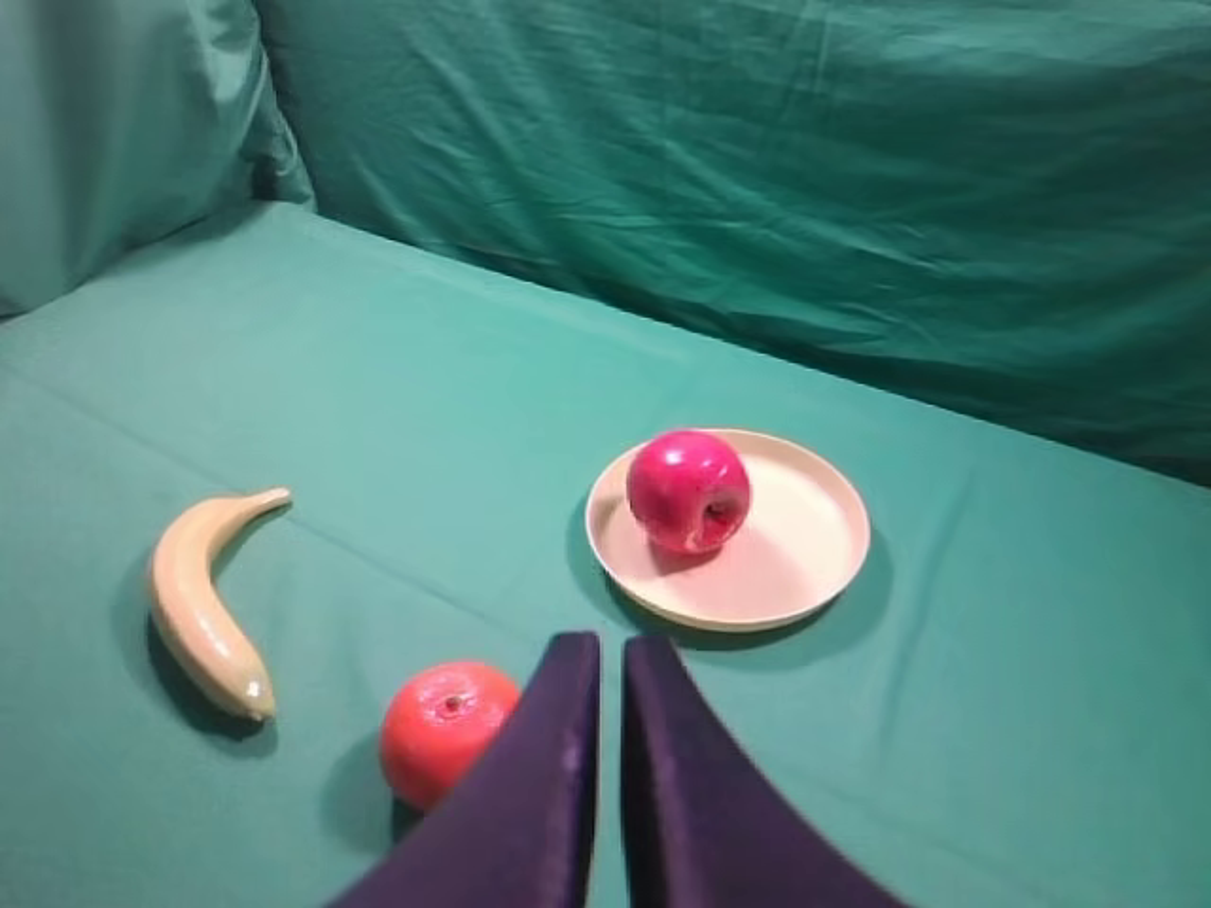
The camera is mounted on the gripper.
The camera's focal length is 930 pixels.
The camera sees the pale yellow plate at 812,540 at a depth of 24.7 in.
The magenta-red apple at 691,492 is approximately 3.0 in in width.
